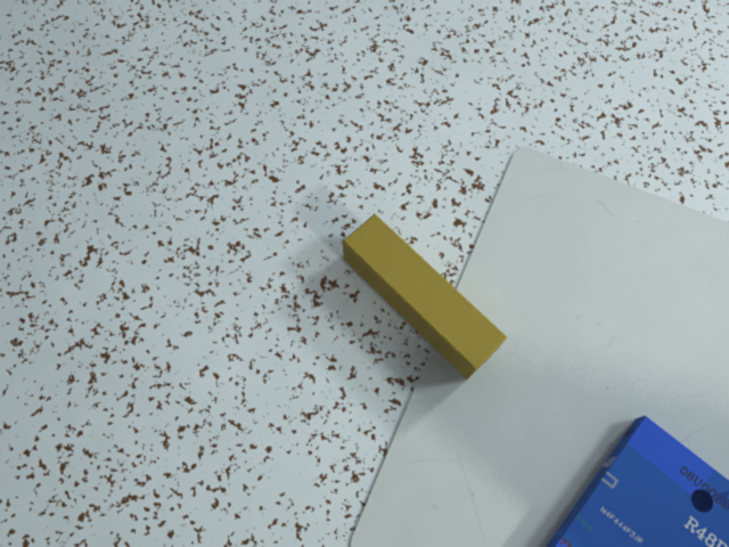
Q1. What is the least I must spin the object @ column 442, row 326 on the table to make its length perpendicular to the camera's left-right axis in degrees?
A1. 44°

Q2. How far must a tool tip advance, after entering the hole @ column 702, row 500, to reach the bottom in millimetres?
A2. 7 mm

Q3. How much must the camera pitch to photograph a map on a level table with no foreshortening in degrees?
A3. 21°

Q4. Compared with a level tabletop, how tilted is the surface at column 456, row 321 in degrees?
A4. 0°

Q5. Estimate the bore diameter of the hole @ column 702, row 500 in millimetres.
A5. 10 mm

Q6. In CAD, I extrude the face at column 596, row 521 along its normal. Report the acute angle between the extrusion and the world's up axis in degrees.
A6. 0°

